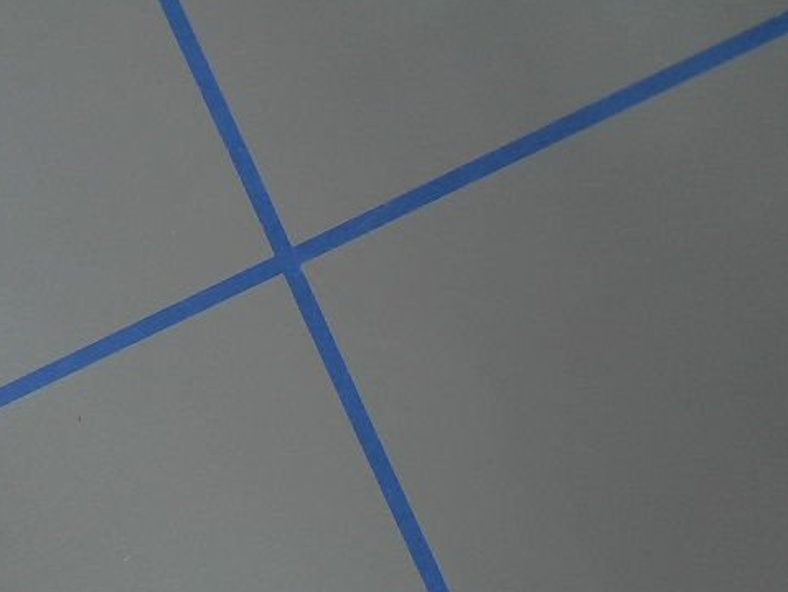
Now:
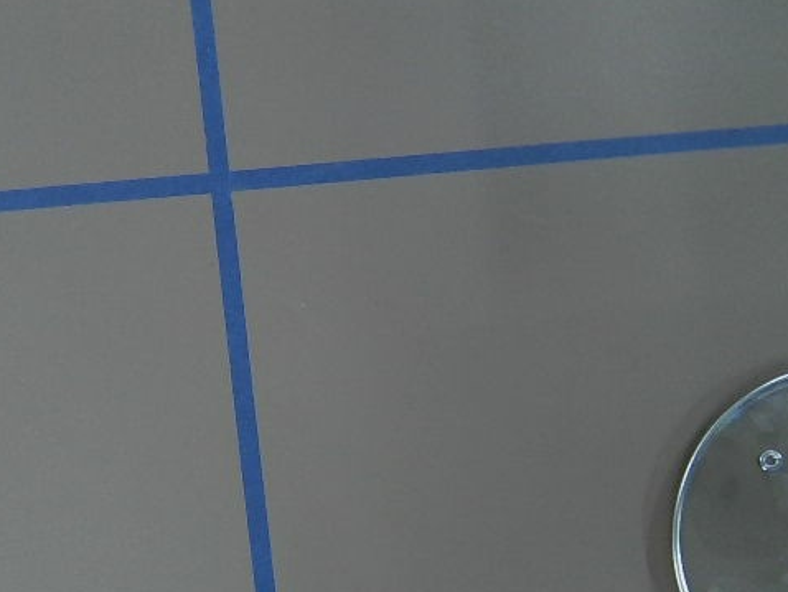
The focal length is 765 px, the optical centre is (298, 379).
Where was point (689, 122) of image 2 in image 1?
[723, 31]
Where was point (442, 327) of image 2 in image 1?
[536, 318]
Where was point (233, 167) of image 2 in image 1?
[294, 242]
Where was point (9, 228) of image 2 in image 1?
[125, 364]
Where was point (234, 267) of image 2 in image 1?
[325, 331]
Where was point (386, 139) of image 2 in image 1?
[424, 164]
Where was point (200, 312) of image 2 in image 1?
[307, 381]
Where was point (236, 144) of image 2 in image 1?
[290, 221]
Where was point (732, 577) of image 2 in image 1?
out of view
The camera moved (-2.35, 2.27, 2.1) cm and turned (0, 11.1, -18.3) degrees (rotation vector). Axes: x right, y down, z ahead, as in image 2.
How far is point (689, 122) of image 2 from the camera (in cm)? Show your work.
Match in image 1: (723, 31)
Lens distortion: small
Without the rotation = (723, 31) rotated by (0, -11.1, 18.3) degrees = (625, 178)
Disparity in x = 625 - 689 = -64 px
Pixels from centre = 625 - 298 = 327 px
Depth = (focal length * move right - pixels from centre * move ahead) / disparity = (765 * (-2.35) - 327 * 2.1) / (-64) = (-1797.75 - 686.7) / (-64) = -2484.45 / (-64) = 38.8 cm
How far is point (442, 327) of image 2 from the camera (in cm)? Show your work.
Match in image 1: (536, 318)
Lens distortion: small
Without the rotation = (536, 318) rotated by (0, -11.1, 18.3) degrees = (390, 372)
Disparity in x = 390 - 442 = -52 px
Pixels from centre = 390 - 298 = 92 px
Depth = (focal length * move right - pixels from centre * move ahead) / disparity = (765 * (-2.35) - 92 * 2.1) / (-52) = (-1797.75 - 193.2) / (-52) = -1990.95 / (-52) = 38.3 cm
